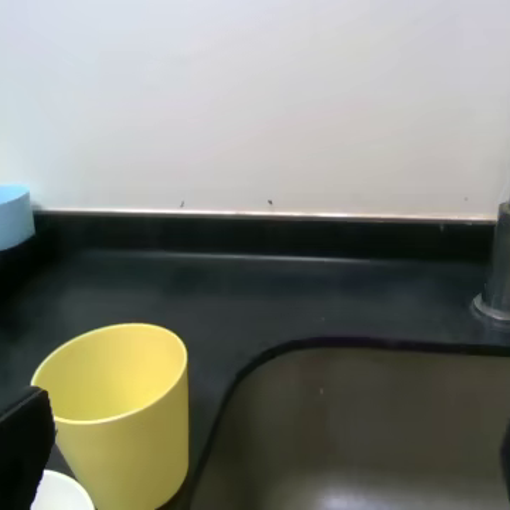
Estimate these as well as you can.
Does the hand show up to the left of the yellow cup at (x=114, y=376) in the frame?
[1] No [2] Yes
[1]
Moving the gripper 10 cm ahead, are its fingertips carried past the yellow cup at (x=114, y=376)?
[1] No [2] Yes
[1]
